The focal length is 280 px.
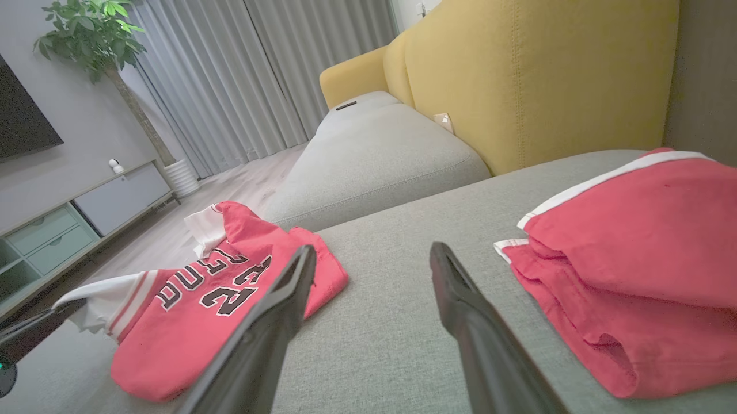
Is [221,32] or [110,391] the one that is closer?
[110,391]

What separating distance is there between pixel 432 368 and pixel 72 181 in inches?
126.79

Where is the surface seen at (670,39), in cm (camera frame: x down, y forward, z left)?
(-31.5, 43.1, -49.7)

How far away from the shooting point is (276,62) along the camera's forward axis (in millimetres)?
3254

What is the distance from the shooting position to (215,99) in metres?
3.409

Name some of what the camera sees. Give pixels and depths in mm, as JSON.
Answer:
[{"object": "yellow backrest", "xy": [546, 75], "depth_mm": 460}, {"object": "jersey", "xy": [190, 322], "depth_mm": 286}]

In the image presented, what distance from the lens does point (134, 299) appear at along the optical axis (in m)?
0.306

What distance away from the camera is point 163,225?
2351mm

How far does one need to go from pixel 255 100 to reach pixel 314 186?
333.7 centimetres

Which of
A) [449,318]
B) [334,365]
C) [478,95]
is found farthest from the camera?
[478,95]

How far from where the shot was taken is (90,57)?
2359 millimetres

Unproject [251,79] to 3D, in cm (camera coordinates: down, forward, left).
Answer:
(-177.6, 331.1, 138.1)

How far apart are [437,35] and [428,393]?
35.72 inches

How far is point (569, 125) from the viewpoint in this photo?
1.626 ft

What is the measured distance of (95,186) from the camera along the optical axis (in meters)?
2.032

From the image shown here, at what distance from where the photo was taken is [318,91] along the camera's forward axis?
3.412 meters

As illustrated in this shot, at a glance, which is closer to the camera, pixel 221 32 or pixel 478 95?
pixel 478 95

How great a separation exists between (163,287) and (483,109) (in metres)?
0.639
